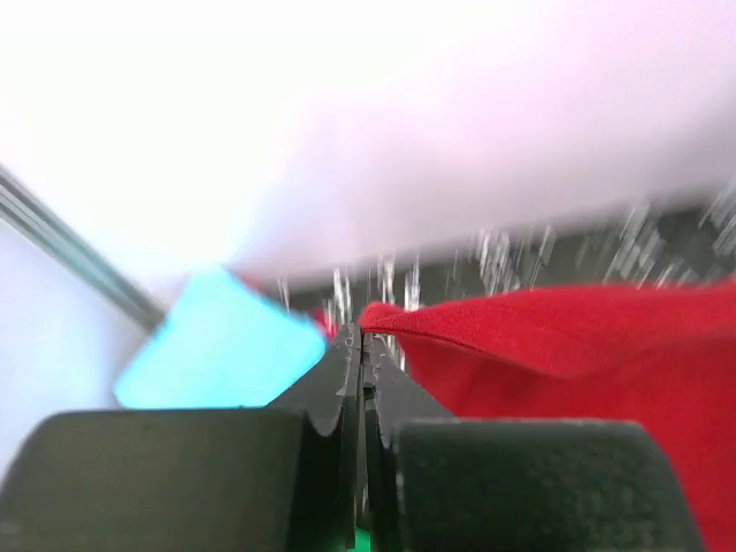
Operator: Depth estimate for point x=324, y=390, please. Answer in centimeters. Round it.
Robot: 9 centimeters
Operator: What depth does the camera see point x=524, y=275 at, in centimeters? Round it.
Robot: 66 centimeters
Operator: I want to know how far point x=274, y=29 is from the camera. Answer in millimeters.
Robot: 408 millimeters
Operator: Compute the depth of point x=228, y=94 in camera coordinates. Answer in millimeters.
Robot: 453 millimeters
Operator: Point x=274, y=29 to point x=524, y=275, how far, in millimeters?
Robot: 465 millimeters
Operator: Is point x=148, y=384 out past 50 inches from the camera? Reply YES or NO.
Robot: NO
